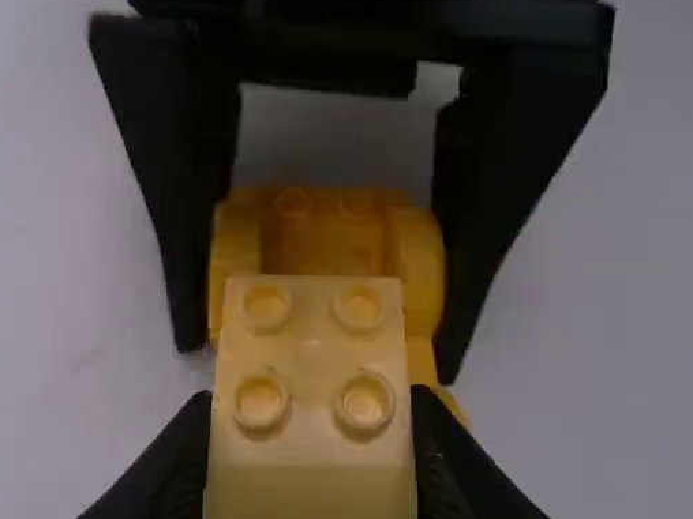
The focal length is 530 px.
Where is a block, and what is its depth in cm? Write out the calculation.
Location: (313, 447)
Edges: (213, 410), (409, 410)
Apparent span = 409 - 213 = 196 px
Real span ≈ 3.2 cm
Distance from the camera = focal length * real span / apparent span = 530 * 3.2 / 196 = 8.7 cm
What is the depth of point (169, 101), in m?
0.107
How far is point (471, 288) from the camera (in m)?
0.119
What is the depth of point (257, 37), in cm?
11.2
